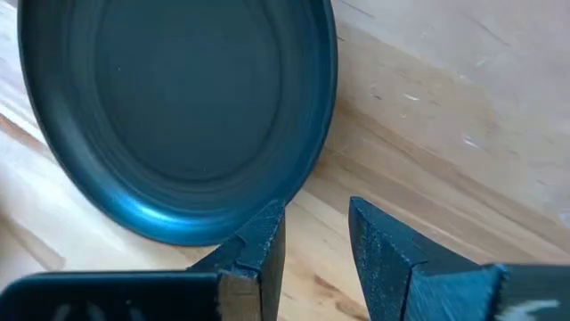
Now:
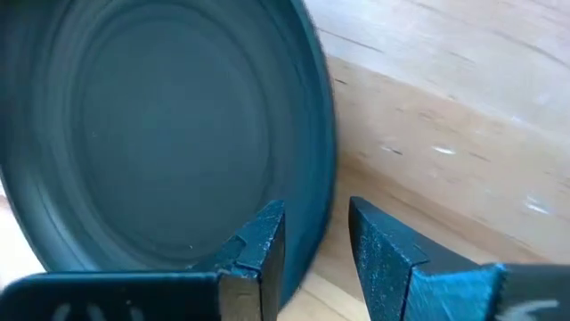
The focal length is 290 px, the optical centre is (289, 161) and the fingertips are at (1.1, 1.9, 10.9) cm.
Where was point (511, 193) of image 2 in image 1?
[454, 131]
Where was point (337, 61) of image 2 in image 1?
[339, 21]
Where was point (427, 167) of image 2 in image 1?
[398, 109]
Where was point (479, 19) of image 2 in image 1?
out of view
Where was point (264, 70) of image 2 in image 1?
[279, 24]
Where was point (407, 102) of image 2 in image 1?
[388, 59]
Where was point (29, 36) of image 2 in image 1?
out of view
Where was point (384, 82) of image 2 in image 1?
[372, 42]
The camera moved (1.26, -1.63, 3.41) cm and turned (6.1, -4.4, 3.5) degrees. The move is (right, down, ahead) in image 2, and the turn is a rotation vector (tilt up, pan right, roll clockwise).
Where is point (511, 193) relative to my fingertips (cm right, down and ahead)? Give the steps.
In image 1: (454, 131)
Lens distortion: small
Corrected for the turn = (454, 131) rotated by (-6.1, 4.4, -3.5) degrees = (482, 150)
Parallax in y = 150 - 193 = -43 px
Pixels from centre = 150 - 161 = -11 px
Depth = (focal length * move down - pixels from centre * move ahead) / parallax = (290 * (-1.63) - (-11) * 3.41) / (-43) = (-472.7 - (-37.51)) / (-43) = -435.19 / (-43) = 10.1 cm
Right of the camera = (x - centre x) * depth / focal length = (511 - 289) * 10.1 / 290 = 7.7 cm
Down from the camera = (y - centre y) * depth / focal length = (193 - 161) * 10.1 / 290 = 1.1 cm
From the fingertips = (right, down, depth) - fingertips = (7.7, 1.1, 10.1) - (1.1, 1.9, 10.9) = (6.6, -0.8, -0.8) cm
Between the fingers? no
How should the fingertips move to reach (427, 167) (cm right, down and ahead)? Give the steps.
In image 1: (398, 109)
Lens distortion: small
Corrected for the turn = (398, 109) rotated by (-6.1, 4.4, -3.5) degrees = (420, 132)
Parallax in y = 132 - 167 = -35 px
Pixels from centre = 132 - 161 = -29 px
Depth = (focal length * move down - pixels from centre * move ahead) / parallax = (290 * (-1.63) - (-29) * 3.41) / (-35) = (-472.7 - (-98.89)) / (-35) = -373.81 / (-35) = 10.7 cm
Right of the camera = (x - centre x) * depth / focal length = (427 - 289) * 10.7 / 290 = 5.1 cm
Down from the camera = (y - centre y) * depth / focal length = (167 - 161) * 10.7 / 290 = 0.2 cm
From the fingertips = (right, down, depth) - fingertips = (5.1, 0.2, 10.7) - (1.1, 1.9, 10.9) = (4.0, -1.7, -0.2) cm
Between the fingers? maybe
